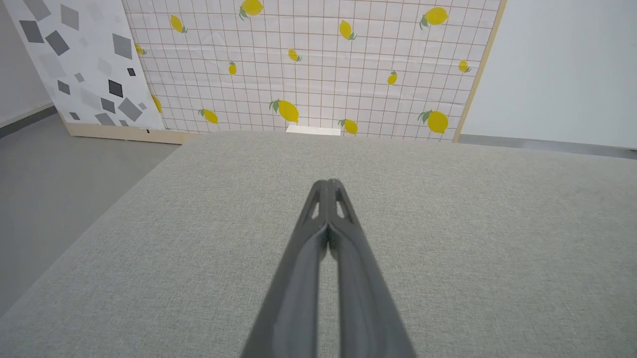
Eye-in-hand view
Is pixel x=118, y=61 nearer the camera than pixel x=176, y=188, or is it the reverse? Pixel x=176, y=188
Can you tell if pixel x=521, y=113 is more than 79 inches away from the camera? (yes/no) No
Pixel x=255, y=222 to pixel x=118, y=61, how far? 42.3 inches
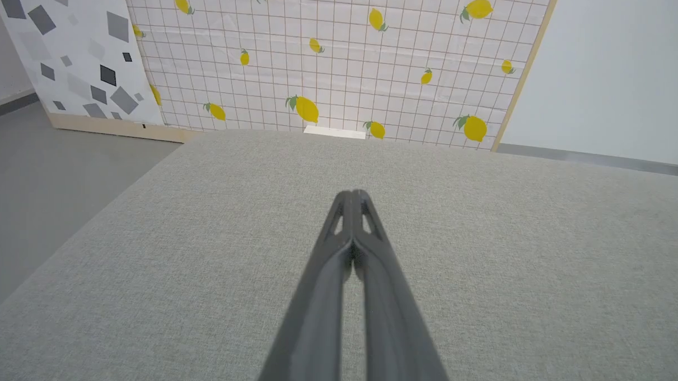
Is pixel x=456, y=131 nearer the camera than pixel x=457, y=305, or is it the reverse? Pixel x=457, y=305
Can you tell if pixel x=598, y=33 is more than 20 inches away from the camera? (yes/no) Yes
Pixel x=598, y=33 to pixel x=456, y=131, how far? 22.9 inches
